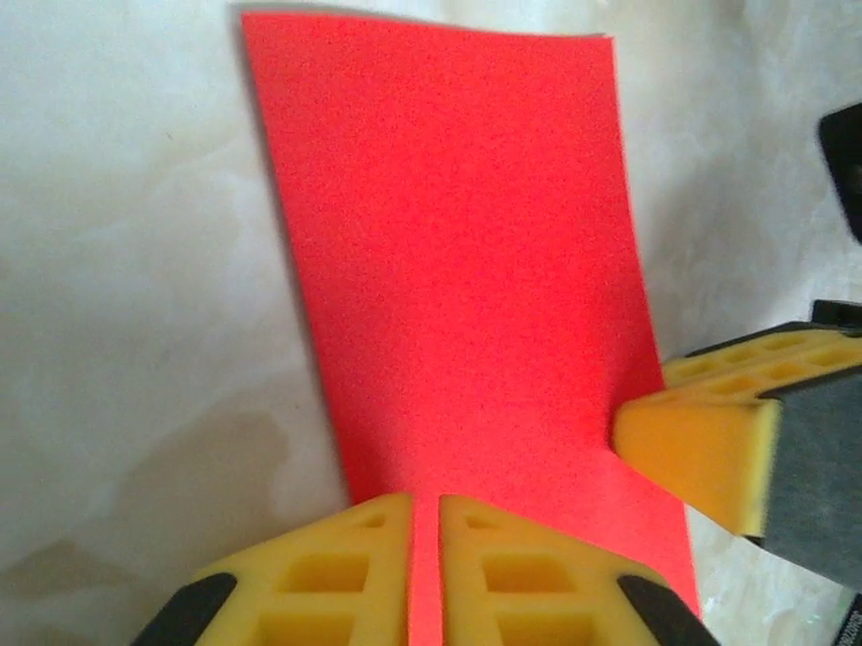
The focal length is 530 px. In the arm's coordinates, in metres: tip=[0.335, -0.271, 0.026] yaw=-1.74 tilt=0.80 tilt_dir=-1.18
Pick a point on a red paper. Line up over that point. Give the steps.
Red paper: at (458, 256)
Where the gripper would land: (391, 503)
Gap right in the picture ≈ 0.015 m
Gap up in the picture ≈ 0.048 m
Picture right, in the arm's axes = (cos(yaw), sin(yaw)) = (cos(-1.74), sin(-1.74)) = (-0.168, -0.986)
Picture up, in the arm's axes = (-sin(yaw), cos(yaw)) = (0.986, -0.168)
Move = gap right * picture right + gap up * picture up = 0.015 * (-0.168, -0.986) + 0.048 * (0.986, -0.168) = (0.045, -0.023) m
New position = tip + move = (0.335, -0.271) + (0.045, -0.023) = (0.380, -0.294) m
Distance to move = sqrt(0.045^2 + (-0.023)^2) = 0.051 m
Lined up before moving (within 0.02 m)? 0.051 >= 0.02, so no
